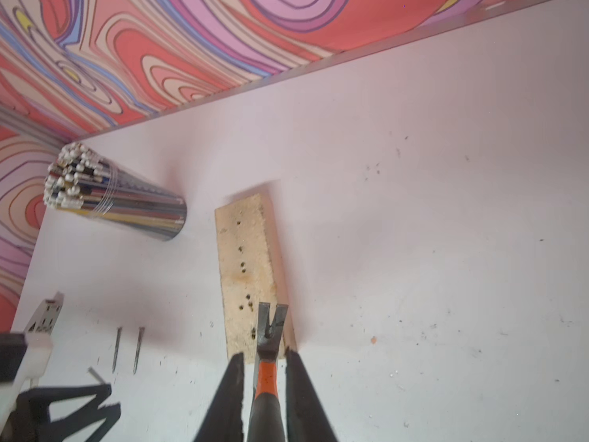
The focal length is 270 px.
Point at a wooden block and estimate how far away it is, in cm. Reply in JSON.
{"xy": [253, 281], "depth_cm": 34.9}
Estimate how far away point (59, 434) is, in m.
0.25
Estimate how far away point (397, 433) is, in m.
0.27
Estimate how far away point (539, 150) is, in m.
0.29
